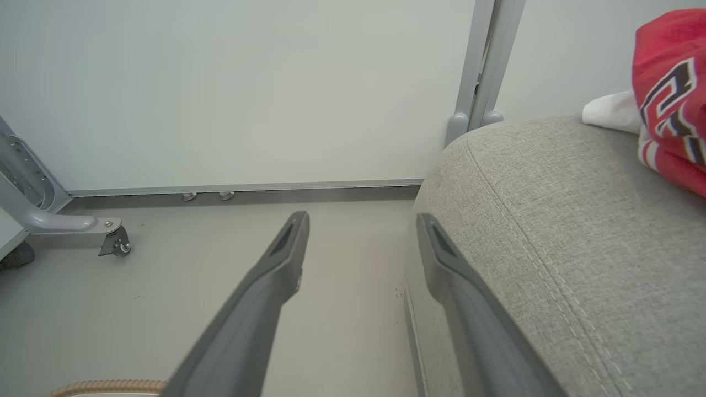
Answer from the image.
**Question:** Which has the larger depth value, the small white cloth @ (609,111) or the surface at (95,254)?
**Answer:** the surface at (95,254)

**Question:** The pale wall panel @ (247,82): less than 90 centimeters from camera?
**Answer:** yes

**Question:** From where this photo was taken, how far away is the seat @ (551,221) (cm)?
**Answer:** 17.0 centimeters

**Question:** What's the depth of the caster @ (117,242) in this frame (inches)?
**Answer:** 23.8 inches

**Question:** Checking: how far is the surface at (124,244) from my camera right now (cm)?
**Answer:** 62.3 centimeters

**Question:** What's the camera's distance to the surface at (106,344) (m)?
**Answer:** 0.473 meters

